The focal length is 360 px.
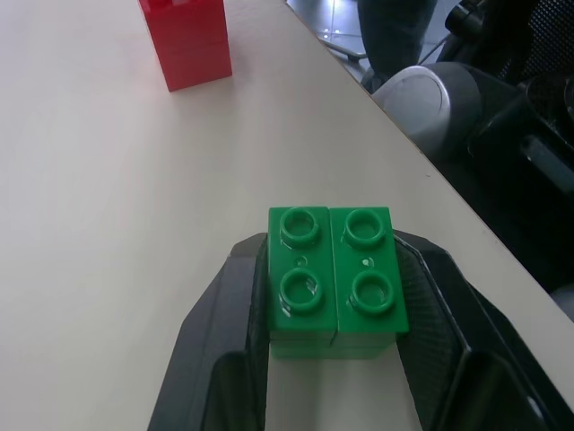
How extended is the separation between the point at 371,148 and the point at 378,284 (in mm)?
72

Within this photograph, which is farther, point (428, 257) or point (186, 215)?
point (186, 215)

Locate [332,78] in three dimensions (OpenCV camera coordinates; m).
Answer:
(0.020, -0.061, 0.156)

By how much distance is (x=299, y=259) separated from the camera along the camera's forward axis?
85mm

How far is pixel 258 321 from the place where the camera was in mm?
69

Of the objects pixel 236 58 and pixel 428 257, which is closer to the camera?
pixel 428 257

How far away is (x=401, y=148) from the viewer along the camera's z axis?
137mm

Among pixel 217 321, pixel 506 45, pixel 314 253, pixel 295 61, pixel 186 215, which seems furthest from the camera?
pixel 506 45

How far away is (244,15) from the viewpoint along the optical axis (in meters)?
0.176

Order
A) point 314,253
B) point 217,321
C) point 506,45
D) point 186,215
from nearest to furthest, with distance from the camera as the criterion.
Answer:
point 217,321
point 314,253
point 186,215
point 506,45

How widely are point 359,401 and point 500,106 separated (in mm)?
272

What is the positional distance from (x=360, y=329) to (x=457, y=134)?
266 mm

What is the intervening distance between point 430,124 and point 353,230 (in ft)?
0.785

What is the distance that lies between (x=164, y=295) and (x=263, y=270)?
0.042 m

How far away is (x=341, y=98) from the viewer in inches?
5.91

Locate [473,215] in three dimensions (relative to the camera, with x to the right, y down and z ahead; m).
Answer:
(0.065, -0.001, 0.123)

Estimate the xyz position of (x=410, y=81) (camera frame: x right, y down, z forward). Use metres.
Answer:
(0.106, -0.116, 0.301)

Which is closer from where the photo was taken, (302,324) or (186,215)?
(302,324)

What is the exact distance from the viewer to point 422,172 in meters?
0.132

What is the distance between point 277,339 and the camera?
84 millimetres

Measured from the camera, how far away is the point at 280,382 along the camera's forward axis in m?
0.094

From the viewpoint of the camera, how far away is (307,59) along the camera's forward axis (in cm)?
16.1

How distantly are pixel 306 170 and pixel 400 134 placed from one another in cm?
4.1
